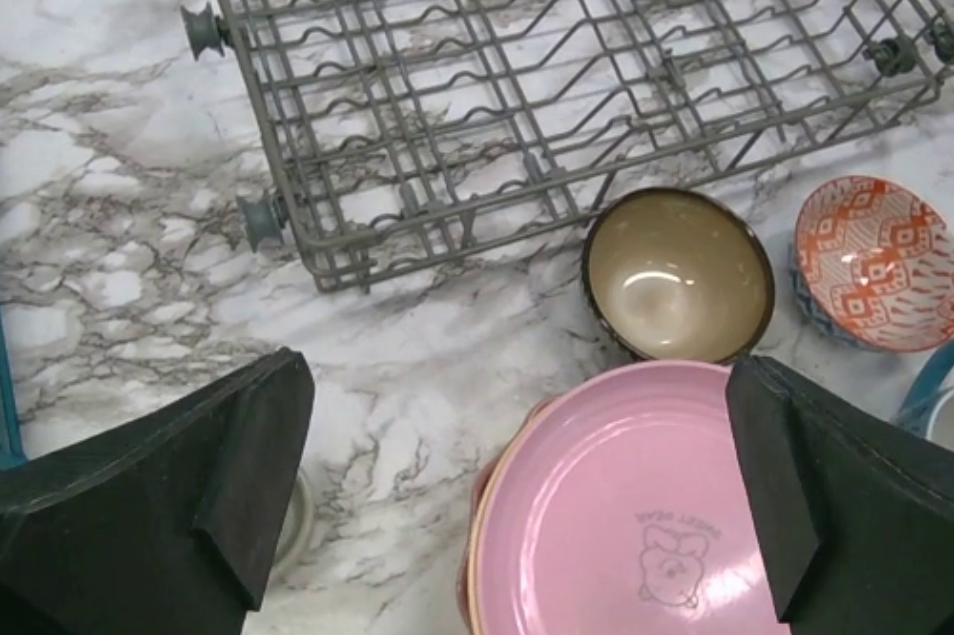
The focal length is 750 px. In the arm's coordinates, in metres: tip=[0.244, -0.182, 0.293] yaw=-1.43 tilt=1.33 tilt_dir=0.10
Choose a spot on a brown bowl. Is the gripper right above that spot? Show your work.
Brown bowl: at (680, 279)
Going straight down, the gripper lands at: (438, 537)
Gap right in the image ≈ 0.139 m
Gap up in the image ≈ 0.155 m
Image right, in the arm's axes = (cos(yaw), sin(yaw)) = (cos(-1.43), sin(-1.43)) = (0.140, -0.990)
Image up, in the arm's axes = (-sin(yaw), cos(yaw)) = (0.990, 0.140)
Move = gap right × image right + gap up × image up = 0.139 × (0.140, -0.990) + 0.155 × (0.990, 0.140) = (0.173, -0.116) m
Goal = tip + move = (0.244, -0.182) + (0.173, -0.116) = (0.417, -0.298) m
Length of the move = √(0.173² + (-0.116)²) = 0.208 m
Lined up (within 0.02 m)? 0.208 ≥ 0.02, so no
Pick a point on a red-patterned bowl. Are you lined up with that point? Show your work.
Red-patterned bowl: at (882, 267)
Going straight down, the gripper lands at: (438, 537)
Gap right in the image ≈ 0.284 m
Gap up in the image ≈ 0.177 m
Image right, in the arm's axes = (cos(yaw), sin(yaw)) = (cos(-1.43), sin(-1.43)) = (0.140, -0.990)
Image up, in the arm's axes = (-sin(yaw), cos(yaw)) = (0.990, 0.140)
Move = gap right × image right + gap up × image up = 0.284 × (0.140, -0.990) + 0.177 × (0.990, 0.140) = (0.215, -0.256) m
Goal = tip + move = (0.244, -0.182) + (0.215, -0.256) = (0.459, -0.438) m
Length of the move = √(0.215² + (-0.256)²) = 0.334 m
Lined up (within 0.02 m)? 0.334 ≥ 0.02, so no
